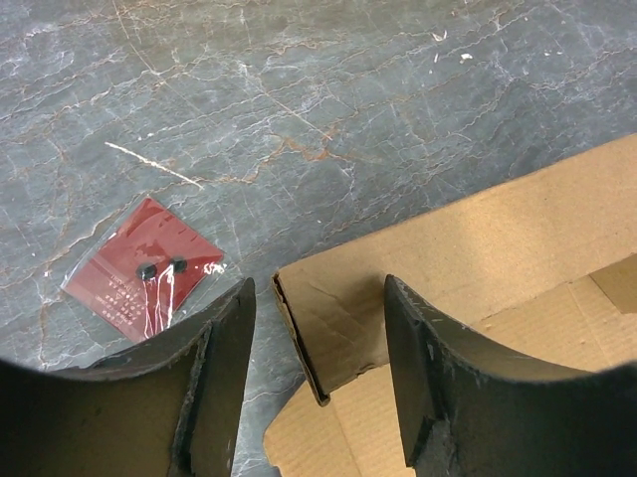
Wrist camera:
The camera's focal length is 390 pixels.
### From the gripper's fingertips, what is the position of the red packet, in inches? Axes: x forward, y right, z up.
(3.0, -4.2, -0.2)

